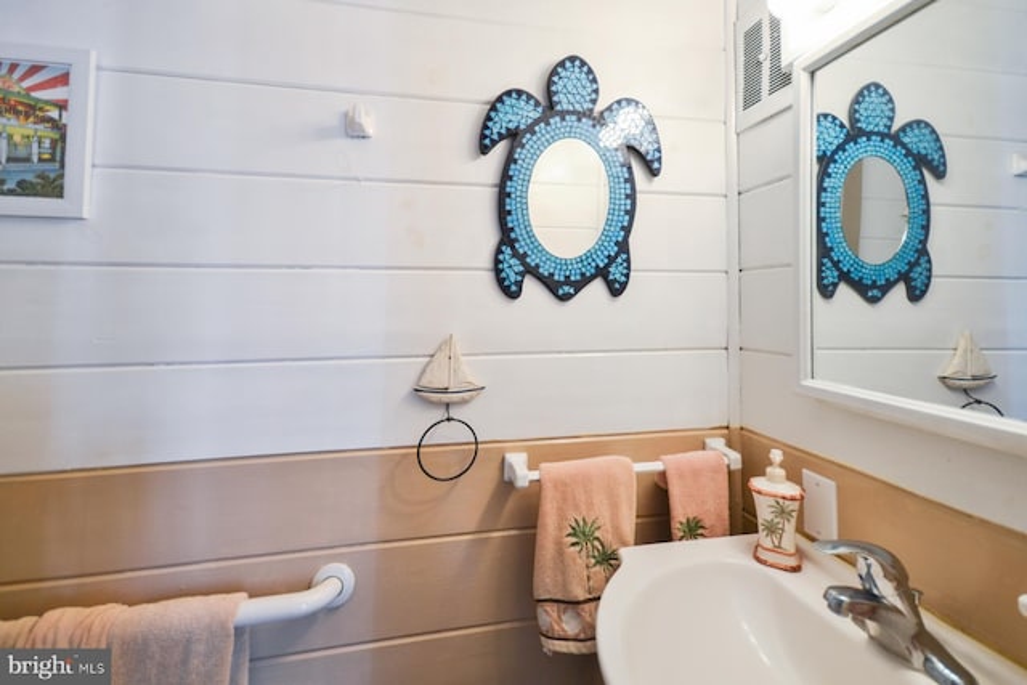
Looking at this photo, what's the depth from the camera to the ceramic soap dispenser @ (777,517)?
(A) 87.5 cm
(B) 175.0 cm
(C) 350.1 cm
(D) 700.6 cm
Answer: (A) 87.5 cm
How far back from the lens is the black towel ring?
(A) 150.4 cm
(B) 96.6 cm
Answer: (B) 96.6 cm
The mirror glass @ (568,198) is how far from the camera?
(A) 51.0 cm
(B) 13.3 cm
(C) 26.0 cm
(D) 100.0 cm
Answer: (D) 100.0 cm
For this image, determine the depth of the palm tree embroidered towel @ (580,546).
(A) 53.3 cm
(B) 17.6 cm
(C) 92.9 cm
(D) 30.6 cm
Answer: (C) 92.9 cm
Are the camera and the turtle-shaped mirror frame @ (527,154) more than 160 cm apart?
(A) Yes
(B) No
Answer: (B) No
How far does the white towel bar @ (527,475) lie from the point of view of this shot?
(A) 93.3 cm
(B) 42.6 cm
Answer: (A) 93.3 cm
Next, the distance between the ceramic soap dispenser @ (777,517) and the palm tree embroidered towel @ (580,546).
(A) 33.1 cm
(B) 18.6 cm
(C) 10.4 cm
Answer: (A) 33.1 cm
